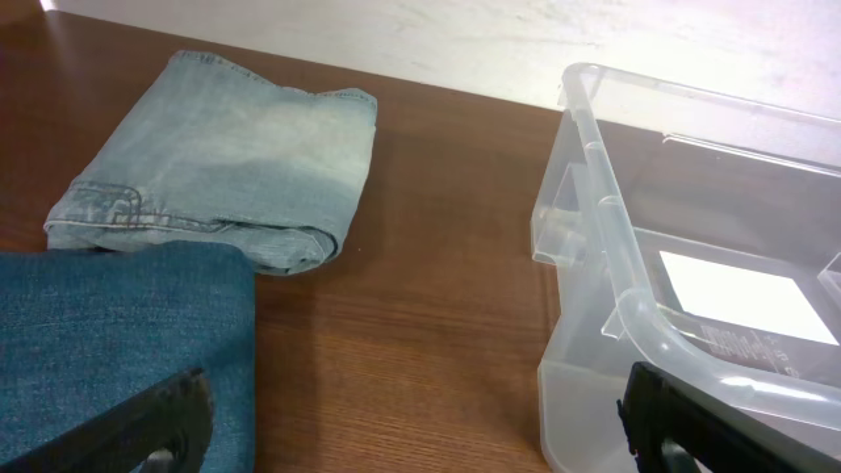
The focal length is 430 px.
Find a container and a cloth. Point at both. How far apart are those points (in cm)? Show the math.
Container: at (687, 214), depth ≈ 39.1 cm
Cloth: at (231, 162), depth ≈ 30.7 cm
Offset in the image plane ≈ 38.4 cm
Depth offset = 39.1 - 30.7 = 8.4 cm
Total distance = √(offset in the image plane² + depth offset²) = √(38.4² + 8.4²) = 39.3 cm
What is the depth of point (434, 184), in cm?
41.5
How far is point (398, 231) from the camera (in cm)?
35.6
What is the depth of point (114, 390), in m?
0.176
